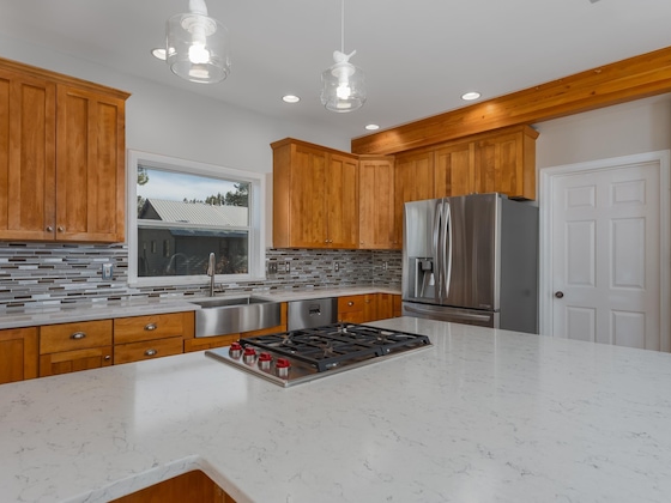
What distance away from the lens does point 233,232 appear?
153 inches

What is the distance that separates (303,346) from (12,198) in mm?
2083

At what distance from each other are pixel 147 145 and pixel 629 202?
3826 mm

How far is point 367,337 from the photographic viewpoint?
1.64 meters

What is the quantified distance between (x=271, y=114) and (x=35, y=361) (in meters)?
2.78

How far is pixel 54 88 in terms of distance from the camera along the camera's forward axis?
2.52 m

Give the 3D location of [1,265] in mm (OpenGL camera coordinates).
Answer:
(-2101, -87, -2603)

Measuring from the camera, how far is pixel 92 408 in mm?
950

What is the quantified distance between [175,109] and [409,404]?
10.5 ft

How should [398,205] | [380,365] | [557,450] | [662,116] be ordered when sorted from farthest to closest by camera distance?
[398,205]
[662,116]
[380,365]
[557,450]

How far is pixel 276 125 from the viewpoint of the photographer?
4.07 m

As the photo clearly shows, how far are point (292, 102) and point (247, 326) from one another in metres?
2.01

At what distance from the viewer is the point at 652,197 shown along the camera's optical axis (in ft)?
10.0

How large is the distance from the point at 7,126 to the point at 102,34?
2.60ft

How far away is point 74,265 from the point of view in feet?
9.40

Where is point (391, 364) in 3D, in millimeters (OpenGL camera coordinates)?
(183, -369, -1325)

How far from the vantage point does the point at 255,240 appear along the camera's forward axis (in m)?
4.00

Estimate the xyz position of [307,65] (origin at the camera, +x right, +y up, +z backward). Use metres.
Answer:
(-0.20, 1.35, -2.96)

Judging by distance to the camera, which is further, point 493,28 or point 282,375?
point 493,28

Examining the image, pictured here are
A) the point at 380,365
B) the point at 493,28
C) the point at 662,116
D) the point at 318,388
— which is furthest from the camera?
the point at 662,116

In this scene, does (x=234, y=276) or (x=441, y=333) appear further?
(x=234, y=276)

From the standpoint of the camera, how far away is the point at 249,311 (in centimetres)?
311

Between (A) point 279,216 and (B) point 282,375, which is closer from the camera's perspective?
(B) point 282,375
